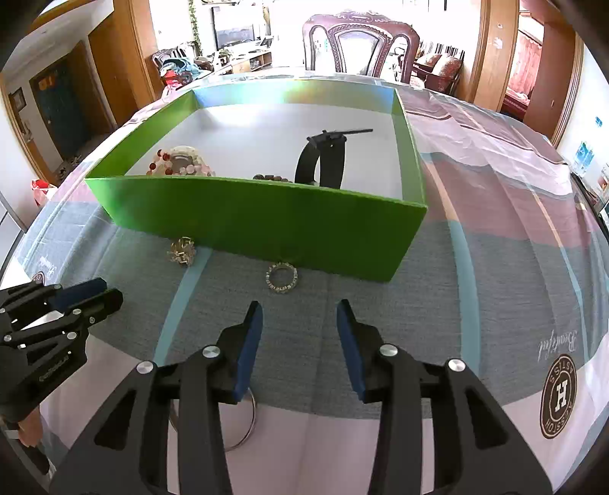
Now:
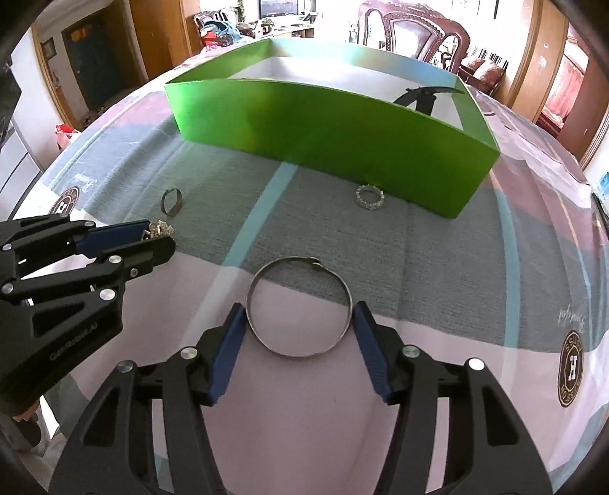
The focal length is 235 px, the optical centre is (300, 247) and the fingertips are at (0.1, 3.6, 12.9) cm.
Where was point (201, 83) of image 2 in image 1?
[112, 180]
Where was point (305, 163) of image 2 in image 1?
[218, 246]
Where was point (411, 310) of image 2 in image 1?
[326, 404]
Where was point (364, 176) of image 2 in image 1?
[276, 255]
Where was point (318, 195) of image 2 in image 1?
[229, 285]
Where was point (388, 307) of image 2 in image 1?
[300, 403]
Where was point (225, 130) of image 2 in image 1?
[144, 220]
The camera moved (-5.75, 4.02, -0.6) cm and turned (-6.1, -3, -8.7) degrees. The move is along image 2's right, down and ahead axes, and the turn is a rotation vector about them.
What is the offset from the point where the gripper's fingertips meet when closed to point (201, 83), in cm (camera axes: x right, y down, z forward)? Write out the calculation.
Match in image 1: (112, 180)
Lens distortion: too large to triangulate
Estimated depth ≈ 14.0 cm
Right of the camera ≈ -7.9 cm
Down from the camera ≈ -13.1 cm
From the fingertips = (right, down, depth) − fingertips = (-7.9, -13.1, 14.0) − (0.1, 3.6, 12.9) = (-8.0, -16.7, 1.1) cm
Between the fingers? no
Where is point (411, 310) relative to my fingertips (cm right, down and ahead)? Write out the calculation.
Match in image 1: (326, 404)
Lens distortion: too large to triangulate
Estimated depth ≈ 12.5 cm
Right of the camera ≈ 6.6 cm
Down from the camera ≈ 3.7 cm
From the fingertips = (right, down, depth) − fingertips = (6.6, 3.7, 12.5) − (0.1, 3.6, 12.9) = (6.5, 0.1, -0.4) cm
Between the fingers? no
